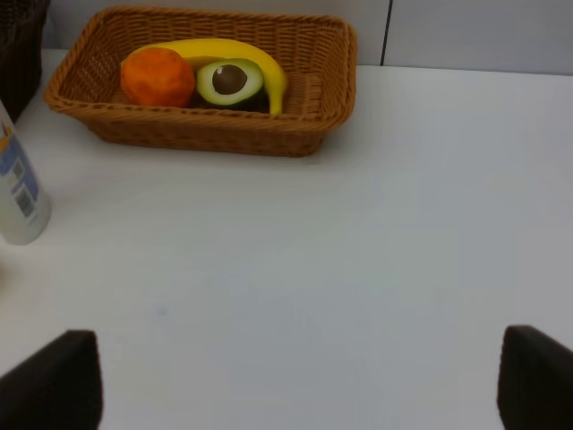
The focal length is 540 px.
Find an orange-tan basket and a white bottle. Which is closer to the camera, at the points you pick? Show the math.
Orange-tan basket: pixel (207, 130), depth ~ 52.3 cm
White bottle: pixel (18, 187), depth ~ 45.0 cm
Depths: 45.0 < 52.3
Answer: white bottle
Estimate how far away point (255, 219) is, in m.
0.50
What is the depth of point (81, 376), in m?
0.11
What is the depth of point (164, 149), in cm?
57.2
